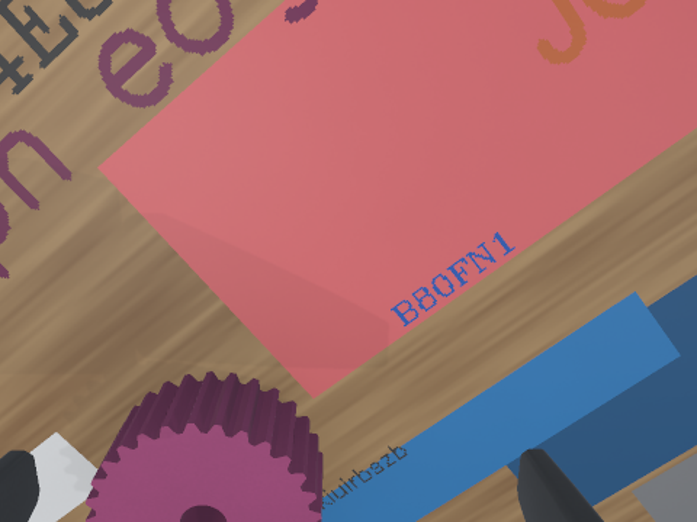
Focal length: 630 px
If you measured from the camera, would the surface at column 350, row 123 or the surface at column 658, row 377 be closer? The surface at column 350, row 123, it seems.
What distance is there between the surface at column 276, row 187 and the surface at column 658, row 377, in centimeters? Straight line: 11.1cm.
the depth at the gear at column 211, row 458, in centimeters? Depth: 14.5cm.
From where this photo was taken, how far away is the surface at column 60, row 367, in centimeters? Close to 16.3cm.
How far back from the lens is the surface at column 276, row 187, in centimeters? Its depth is about 14.9cm.
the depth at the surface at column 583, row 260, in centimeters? Maybe 15.7cm.
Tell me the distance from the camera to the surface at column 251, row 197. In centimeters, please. Somewhere near 15.0cm.
